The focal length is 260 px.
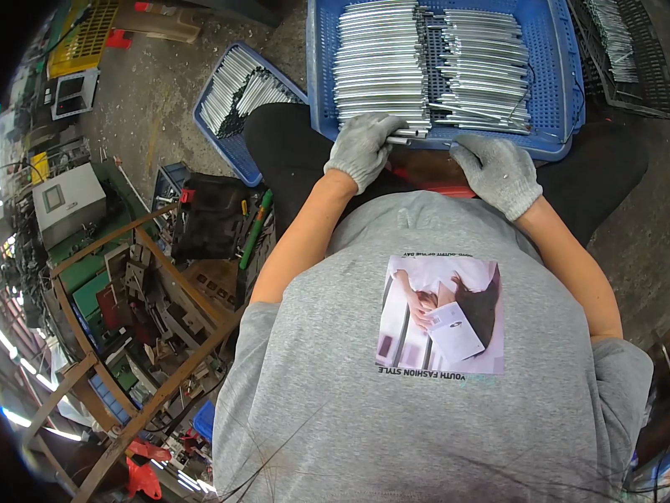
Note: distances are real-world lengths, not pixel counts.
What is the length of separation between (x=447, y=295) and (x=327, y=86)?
39.9 centimetres

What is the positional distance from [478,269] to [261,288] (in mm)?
259

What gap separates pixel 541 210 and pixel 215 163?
1130mm

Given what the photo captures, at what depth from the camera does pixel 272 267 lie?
0.327m

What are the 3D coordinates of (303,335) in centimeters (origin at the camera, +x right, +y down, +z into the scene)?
(-2.6, 6.6, 19.7)

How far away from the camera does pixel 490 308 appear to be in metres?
0.162

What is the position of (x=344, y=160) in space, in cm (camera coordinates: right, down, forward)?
(1.0, -11.8, 32.1)

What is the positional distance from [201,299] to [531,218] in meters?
0.818

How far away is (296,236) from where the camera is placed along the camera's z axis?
0.327 m

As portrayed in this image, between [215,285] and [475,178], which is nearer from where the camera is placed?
[475,178]

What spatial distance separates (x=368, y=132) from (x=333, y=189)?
89 millimetres

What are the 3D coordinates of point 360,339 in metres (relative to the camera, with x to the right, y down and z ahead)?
(0.018, 0.066, 0.183)

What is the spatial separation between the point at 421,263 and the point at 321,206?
6.52 inches

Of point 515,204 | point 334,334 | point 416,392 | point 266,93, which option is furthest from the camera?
point 266,93

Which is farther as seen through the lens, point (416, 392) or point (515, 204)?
point (515, 204)

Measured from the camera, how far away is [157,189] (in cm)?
104.0

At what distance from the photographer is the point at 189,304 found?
2.329 ft

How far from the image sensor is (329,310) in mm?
202

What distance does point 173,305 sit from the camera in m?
0.680

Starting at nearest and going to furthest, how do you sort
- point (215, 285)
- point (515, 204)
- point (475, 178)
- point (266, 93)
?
1. point (515, 204)
2. point (475, 178)
3. point (266, 93)
4. point (215, 285)

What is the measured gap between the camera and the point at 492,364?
0.459ft

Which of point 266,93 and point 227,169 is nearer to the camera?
point 266,93

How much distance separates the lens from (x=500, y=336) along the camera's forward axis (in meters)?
0.150
